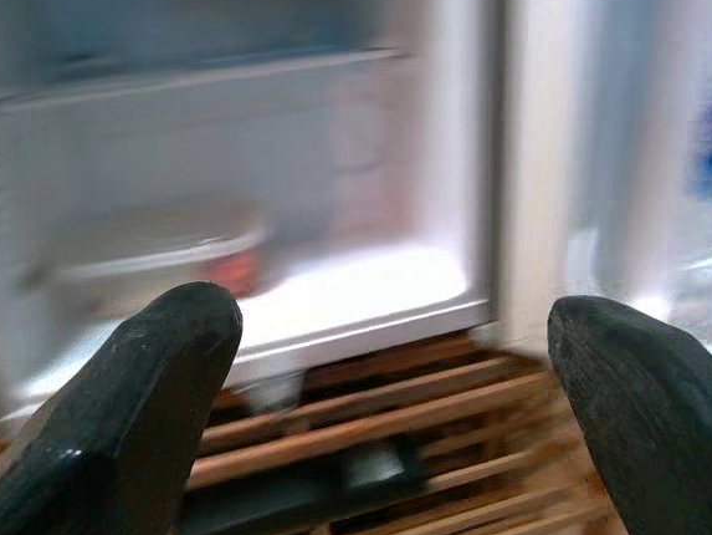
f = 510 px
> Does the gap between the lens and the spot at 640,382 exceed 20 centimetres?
nope
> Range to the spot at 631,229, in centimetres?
28.3 centimetres
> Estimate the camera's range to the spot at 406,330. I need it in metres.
0.456 metres
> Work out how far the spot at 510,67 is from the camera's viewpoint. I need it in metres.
0.312 metres
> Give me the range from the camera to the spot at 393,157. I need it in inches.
23.0 inches
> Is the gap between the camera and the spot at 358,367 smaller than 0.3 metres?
nope
